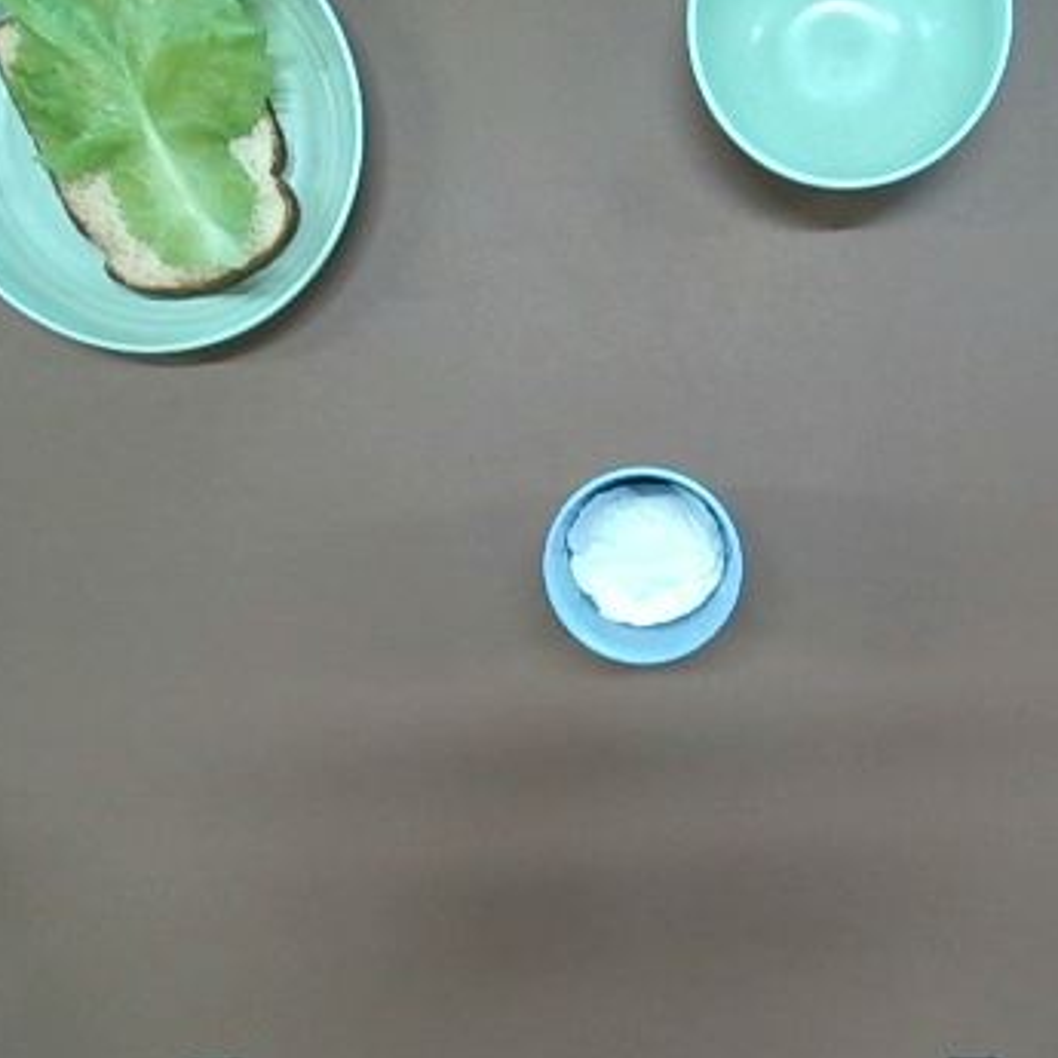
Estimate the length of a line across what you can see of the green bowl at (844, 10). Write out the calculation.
Physical span ≈ 13.4 cm
Opposite edges: (688, 39), (1010, 39)
Span in pixels = 1010 − 688 = 322 px
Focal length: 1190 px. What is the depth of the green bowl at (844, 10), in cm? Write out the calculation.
Depth = focal length × physical span / span in pixels = 1190 × 13.4 / 322 = 49.5 cm
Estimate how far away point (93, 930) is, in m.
0.603
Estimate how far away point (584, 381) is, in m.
0.562
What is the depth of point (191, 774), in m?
0.590
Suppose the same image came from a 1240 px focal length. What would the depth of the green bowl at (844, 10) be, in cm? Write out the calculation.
Depth = focal length × physical span / span in pixels = 1240 × 13.4 / 322 = 51.6 cm
